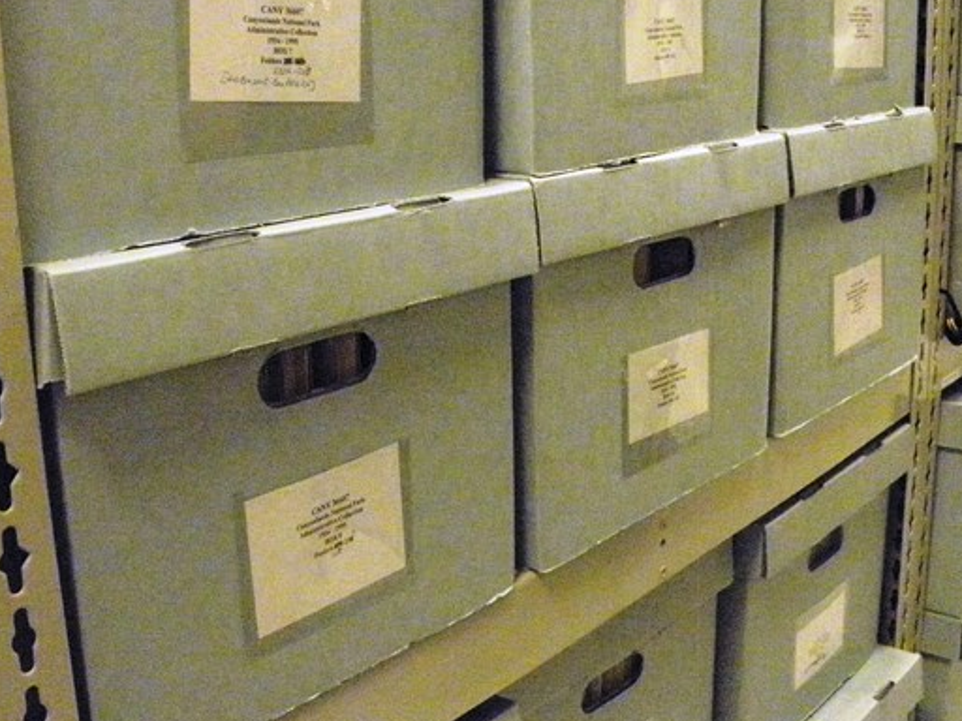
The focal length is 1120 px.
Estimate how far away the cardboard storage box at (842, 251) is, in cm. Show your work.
Edge pixels: (857, 116), (834, 408)
Real span ≈ 26.4 cm
Span in pixels = √((857 - 834)² + (408 - 116)²) = 293 px
Depth = focal length × real span / span in pixels = 1120 × 26.4 / 293 = 100.9 cm
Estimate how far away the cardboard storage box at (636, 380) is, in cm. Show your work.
Edge pixels: (778, 136), (526, 566)
Real span ≈ 34.4 cm
Span in pixels = √((778 - 526)² + (566 - 136)²) = 498 px
Depth = focal length × real span / span in pixels = 1120 × 34.4 / 498 = 77.4 cm
